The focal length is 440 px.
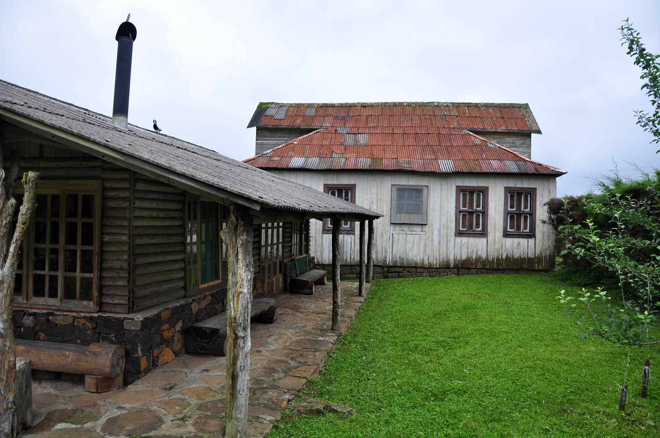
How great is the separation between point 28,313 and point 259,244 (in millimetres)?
4878

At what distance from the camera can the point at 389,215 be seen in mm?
14492

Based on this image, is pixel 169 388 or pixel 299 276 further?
pixel 299 276

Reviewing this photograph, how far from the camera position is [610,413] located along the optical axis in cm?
488

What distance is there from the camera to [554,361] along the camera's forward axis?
6527mm

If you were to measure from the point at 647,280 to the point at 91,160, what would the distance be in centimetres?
610

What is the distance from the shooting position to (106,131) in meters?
5.42

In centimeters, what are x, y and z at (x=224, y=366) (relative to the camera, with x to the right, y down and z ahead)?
(-140, 197, 586)

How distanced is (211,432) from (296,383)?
4.69 feet

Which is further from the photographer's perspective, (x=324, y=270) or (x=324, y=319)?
(x=324, y=270)

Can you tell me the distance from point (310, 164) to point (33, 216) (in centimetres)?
960

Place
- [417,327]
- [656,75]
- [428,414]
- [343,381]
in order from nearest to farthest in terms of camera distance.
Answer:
[656,75] < [428,414] < [343,381] < [417,327]

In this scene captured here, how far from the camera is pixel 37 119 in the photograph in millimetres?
4266

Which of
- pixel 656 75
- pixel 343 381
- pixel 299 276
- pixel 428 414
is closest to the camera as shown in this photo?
pixel 656 75

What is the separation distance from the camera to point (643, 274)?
391 centimetres

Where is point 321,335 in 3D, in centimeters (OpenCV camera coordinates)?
(-15, 200, 751)

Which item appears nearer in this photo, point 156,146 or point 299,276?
point 156,146

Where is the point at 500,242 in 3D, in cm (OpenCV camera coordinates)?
(555, 78, 1430)

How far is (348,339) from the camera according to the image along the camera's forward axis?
7.57m

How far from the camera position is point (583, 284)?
12133mm

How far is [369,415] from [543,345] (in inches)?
160

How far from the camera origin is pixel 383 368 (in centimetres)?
622

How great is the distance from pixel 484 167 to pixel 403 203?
282cm
